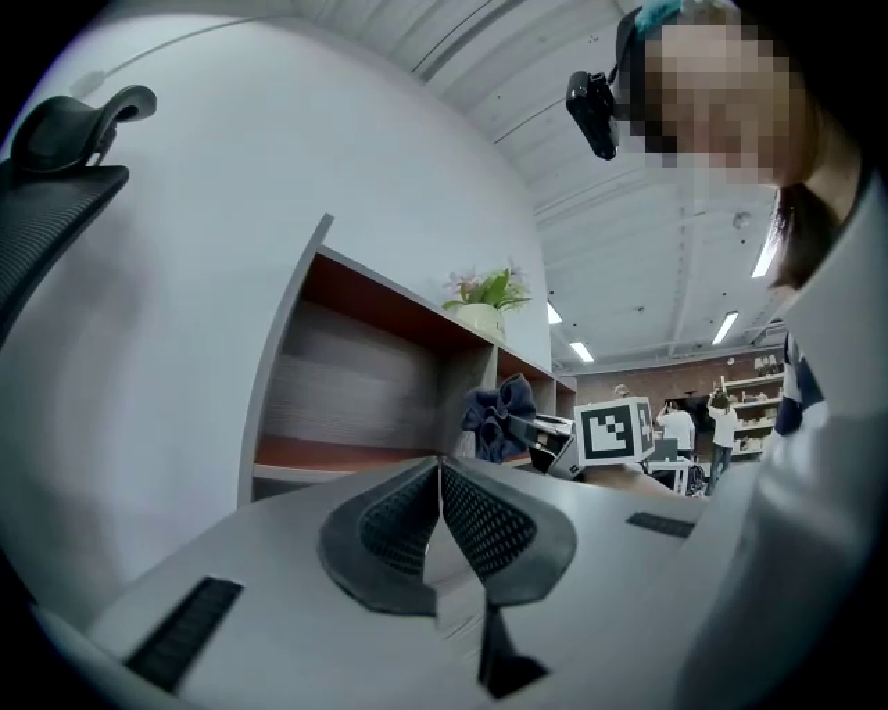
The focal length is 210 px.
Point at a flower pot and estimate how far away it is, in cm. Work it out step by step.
Position in the image: (482, 316)
Endpoints: (463, 305), (503, 330)
Apparent size = √((503 - 463)² + (330 - 305)²) = 47 px
True size ≈ 9.5 cm
Distance = focal length · true size / apparent size = 210 · 9.5 / 47 = 42.4 cm
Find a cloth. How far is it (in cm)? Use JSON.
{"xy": [489, 408], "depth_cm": 31.5}
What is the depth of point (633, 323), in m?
2.80
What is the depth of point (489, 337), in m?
0.36
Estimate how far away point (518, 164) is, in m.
1.35
